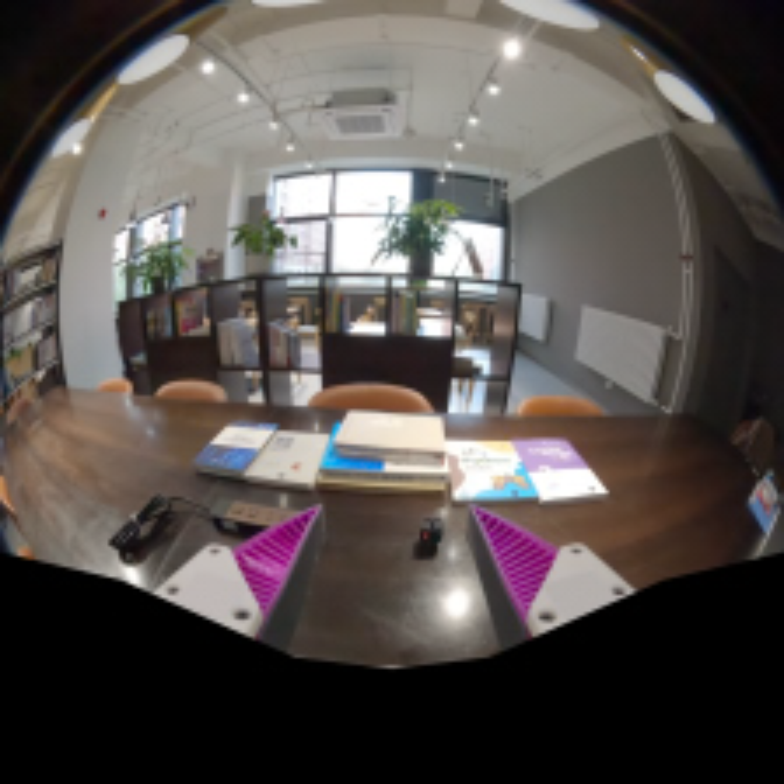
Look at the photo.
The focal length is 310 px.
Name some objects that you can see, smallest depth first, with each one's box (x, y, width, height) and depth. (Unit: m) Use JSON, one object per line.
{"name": "small black object", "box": [420, 518, 21, 38], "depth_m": 0.467}
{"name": "book", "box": [315, 472, 133, 22], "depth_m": 0.619}
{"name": "book", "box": [322, 424, 126, 59], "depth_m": 0.628}
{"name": "book", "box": [511, 438, 98, 66], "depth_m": 0.682}
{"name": "book", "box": [448, 441, 91, 63], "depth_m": 0.683}
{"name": "book", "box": [336, 410, 108, 56], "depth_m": 0.687}
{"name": "book", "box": [192, 420, 84, 60], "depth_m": 0.703}
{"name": "book", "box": [245, 430, 84, 60], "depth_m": 0.708}
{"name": "orange chair", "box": [308, 382, 126, 31], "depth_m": 1.065}
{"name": "orange chair", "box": [518, 396, 88, 20], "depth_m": 1.071}
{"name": "orange chair", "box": [154, 378, 74, 24], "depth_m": 1.090}
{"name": "green potted plant", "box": [371, 196, 87, 80], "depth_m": 1.617}
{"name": "green potted plant", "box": [122, 242, 70, 52], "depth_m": 1.679}
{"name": "dark wooden bookshelf", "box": [119, 273, 403, 140], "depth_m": 1.748}
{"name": "green potted plant", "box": [231, 210, 67, 56], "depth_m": 1.808}
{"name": "white radiator", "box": [574, 308, 94, 94], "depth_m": 2.424}
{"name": "white radiator", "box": [518, 294, 32, 49], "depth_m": 4.811}

